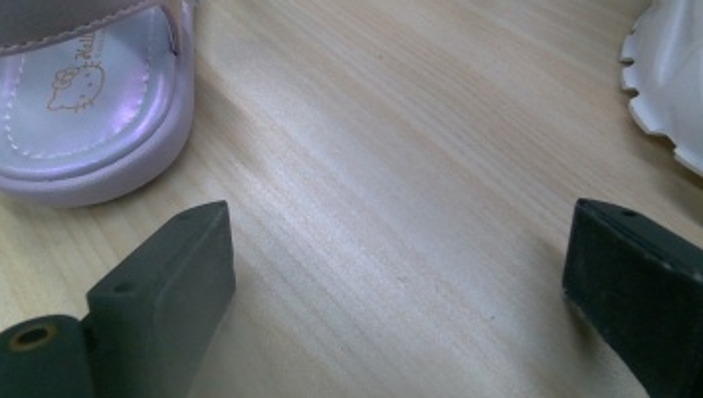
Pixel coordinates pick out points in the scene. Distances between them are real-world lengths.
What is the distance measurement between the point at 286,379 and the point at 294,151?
6.0cm

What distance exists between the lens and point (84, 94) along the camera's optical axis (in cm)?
11.3

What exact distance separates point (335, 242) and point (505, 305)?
0.142ft

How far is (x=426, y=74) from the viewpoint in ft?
0.441

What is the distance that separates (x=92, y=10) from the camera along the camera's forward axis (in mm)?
83

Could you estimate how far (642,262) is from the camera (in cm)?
6.8

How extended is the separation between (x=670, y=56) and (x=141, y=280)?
0.138 meters

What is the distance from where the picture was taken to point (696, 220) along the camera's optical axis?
0.354 feet

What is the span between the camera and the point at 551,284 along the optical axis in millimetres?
101

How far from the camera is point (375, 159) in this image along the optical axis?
12.0cm

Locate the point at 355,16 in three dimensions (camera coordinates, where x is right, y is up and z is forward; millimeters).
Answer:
(1, 63, 149)

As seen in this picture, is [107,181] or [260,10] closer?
[107,181]

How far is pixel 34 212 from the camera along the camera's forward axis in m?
0.114

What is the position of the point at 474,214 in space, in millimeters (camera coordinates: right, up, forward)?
(32, -4, 111)

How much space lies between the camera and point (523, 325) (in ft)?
0.317

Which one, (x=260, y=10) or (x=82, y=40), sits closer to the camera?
(x=82, y=40)

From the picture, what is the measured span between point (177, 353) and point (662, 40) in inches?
5.57

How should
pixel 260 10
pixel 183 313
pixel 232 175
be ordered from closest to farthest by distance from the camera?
pixel 183 313
pixel 232 175
pixel 260 10

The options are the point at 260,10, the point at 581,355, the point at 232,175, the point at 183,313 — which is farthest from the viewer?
the point at 260,10

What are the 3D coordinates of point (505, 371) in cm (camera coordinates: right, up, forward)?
(3.4, -3.7, 9.2)

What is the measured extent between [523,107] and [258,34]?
0.090m

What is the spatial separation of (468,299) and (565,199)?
39mm
